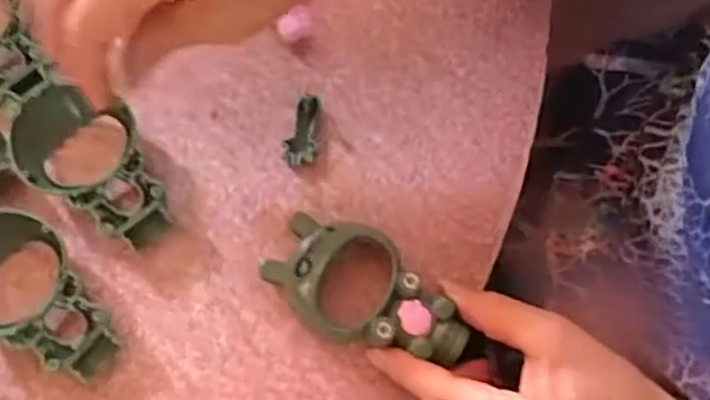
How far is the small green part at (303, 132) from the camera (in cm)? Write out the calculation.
Edges: (305, 94), (299, 166)
True size: about 3.9 cm
Size in the image = sqrt((305 - 299)^2 + (166 - 94)^2) = 72 px
Focal length: about 700 px
Depth = focal length * true size / size in the image = 700 * 3.9 / 72 = 37.9 cm
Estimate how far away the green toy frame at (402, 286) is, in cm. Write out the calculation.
Edges: (290, 225), (469, 343)
True size: about 10.5 cm
Size in the image = sqrt((469 - 290)^2 + (343 - 225)^2) = 214 px
Depth = focal length * true size / size in the image = 700 * 10.5 / 214 = 34.3 cm
